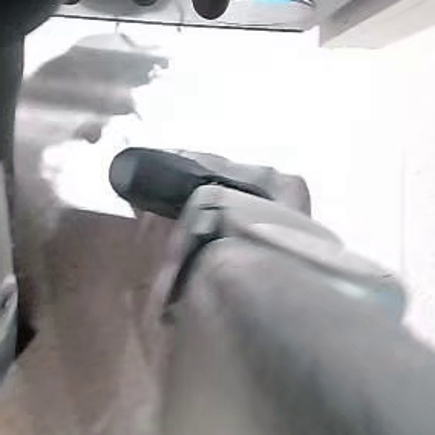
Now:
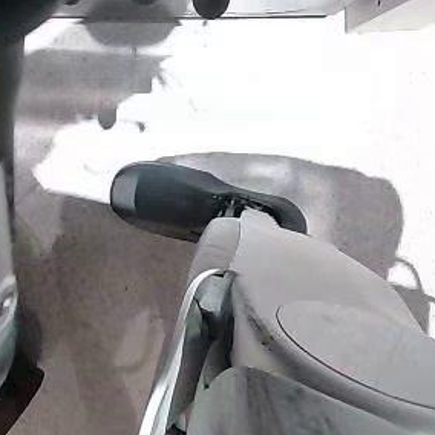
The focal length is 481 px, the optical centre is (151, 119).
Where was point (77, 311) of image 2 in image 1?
[67, 282]
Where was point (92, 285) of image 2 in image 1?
[82, 259]
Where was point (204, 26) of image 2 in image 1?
[196, 34]
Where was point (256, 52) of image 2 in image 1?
[240, 59]
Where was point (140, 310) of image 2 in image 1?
[124, 283]
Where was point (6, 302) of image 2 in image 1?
on the gripper
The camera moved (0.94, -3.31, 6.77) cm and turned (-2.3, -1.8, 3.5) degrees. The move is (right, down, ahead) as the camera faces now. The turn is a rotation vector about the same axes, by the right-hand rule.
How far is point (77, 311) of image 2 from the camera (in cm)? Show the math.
In image 1: (67, 282)
Lens distortion: small
Without the rotation = (67, 282) rotated by (2.3, 1.8, -3.5) degrees = (93, 264)
Parallax in y = 264 - 311 = -47 px
Pixels from centre = 264 - 119 = 145 px
Depth = (focal length * move down - pixels from centre * move ahead) / parallax = (481 * (-3.31) - 145 * 6.77) / (-47) = (-1592.11 - 981.65) / (-47) = -2573.76 / (-47) = 54.8 cm
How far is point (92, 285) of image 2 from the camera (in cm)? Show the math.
In image 1: (82, 259)
Lens distortion: small
Without the rotation = (82, 259) rotated by (2.3, 1.8, -3.5) degrees = (106, 241)
Parallax in y = 241 - 285 = -44 px
Pixels from centre = 241 - 119 = 122 px
Depth = (focal length * move down - pixels from centre * move ahead) / parallax = (481 * (-3.31) - 122 * 6.77) / (-44) = (-1592.11 - 825.94) / (-44) = -2418.05 / (-44) = 55.0 cm
